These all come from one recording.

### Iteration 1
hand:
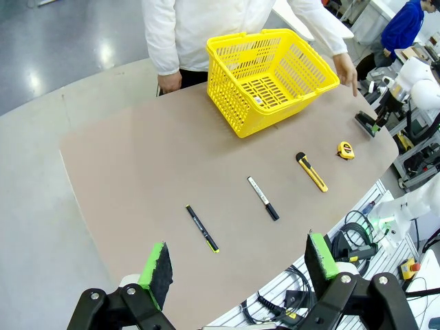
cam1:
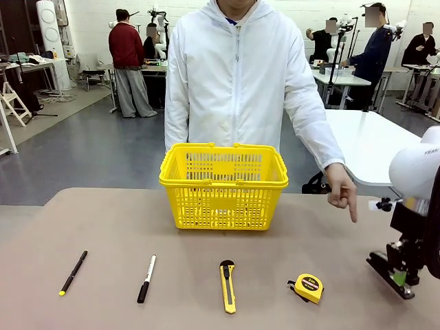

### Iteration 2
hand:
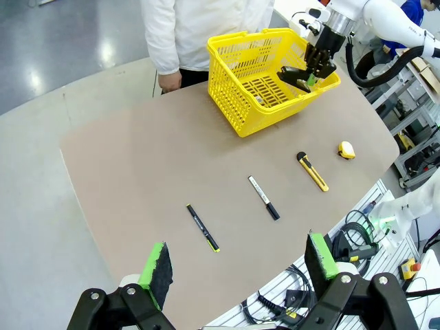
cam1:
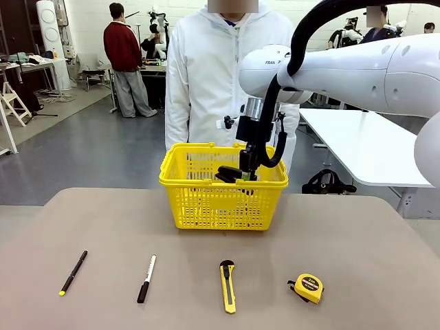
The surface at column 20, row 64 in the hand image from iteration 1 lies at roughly 161 centimetres from the camera.
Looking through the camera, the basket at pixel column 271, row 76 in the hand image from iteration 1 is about 85 centimetres away.

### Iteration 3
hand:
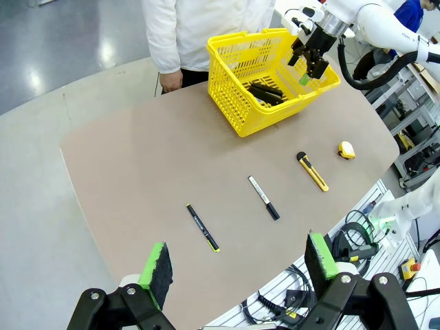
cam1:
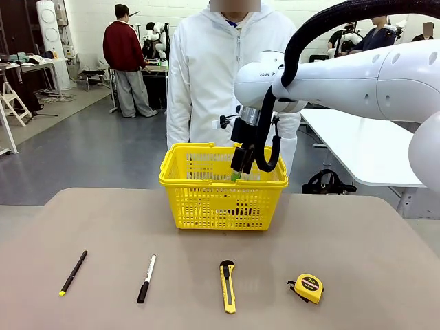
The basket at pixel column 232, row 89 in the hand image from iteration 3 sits 59 centimetres from the camera.
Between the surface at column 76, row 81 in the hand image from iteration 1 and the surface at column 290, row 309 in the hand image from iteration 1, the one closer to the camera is the surface at column 290, row 309 in the hand image from iteration 1.
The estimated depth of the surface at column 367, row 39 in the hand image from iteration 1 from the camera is 277 centimetres.
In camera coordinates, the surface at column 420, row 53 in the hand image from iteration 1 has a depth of 158 centimetres.
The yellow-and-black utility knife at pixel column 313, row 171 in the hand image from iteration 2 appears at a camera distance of 72 centimetres.
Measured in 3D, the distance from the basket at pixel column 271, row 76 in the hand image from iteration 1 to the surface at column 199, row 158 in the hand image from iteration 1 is 43 centimetres.
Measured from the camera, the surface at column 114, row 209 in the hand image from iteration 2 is 55 centimetres away.
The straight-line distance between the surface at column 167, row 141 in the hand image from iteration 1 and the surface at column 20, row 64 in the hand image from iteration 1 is 212 centimetres.
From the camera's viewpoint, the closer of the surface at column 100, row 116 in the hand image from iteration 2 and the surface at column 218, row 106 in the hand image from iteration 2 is the surface at column 218, row 106 in the hand image from iteration 2.
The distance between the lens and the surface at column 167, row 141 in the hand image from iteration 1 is 65 centimetres.
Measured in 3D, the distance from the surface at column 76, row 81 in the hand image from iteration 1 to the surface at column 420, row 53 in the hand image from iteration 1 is 303 centimetres.
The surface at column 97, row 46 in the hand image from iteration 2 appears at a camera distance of 187 centimetres.
